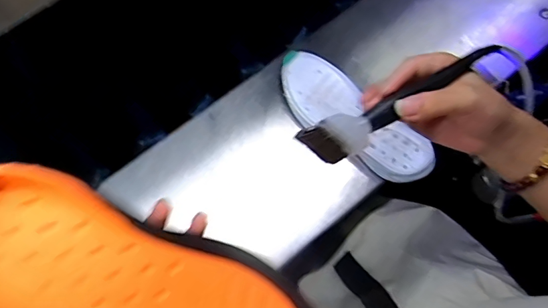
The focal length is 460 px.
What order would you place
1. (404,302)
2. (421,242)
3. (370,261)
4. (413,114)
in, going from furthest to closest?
(370,261) → (421,242) → (404,302) → (413,114)

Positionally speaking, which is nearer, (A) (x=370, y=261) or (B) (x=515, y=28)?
(A) (x=370, y=261)

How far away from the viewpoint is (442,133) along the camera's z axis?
1.204ft

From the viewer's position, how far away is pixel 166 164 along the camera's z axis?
626 mm

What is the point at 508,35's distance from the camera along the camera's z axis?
692mm

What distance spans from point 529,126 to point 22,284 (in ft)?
1.238

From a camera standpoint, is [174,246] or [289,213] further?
[289,213]

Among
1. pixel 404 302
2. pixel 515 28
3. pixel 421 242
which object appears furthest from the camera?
pixel 515 28

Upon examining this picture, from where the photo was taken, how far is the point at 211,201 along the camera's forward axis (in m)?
0.622

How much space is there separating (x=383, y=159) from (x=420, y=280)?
0.183 metres

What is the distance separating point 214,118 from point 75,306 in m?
0.368

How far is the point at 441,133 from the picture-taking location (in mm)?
368

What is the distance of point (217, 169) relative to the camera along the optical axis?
2.075 feet

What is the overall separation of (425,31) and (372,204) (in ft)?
0.909

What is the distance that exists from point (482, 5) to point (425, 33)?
0.316 ft

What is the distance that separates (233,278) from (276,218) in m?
0.263

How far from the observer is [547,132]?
0.350 metres

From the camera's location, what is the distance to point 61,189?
31.6 cm

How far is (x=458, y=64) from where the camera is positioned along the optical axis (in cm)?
34.9

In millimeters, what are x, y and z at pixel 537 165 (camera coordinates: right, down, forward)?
(209, 9, 361)

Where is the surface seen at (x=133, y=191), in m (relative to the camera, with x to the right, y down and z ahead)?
(-0.187, 0.049, 0.614)

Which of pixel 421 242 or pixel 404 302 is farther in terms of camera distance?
pixel 421 242

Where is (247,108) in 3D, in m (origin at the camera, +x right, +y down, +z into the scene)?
(-0.038, -0.064, 0.649)
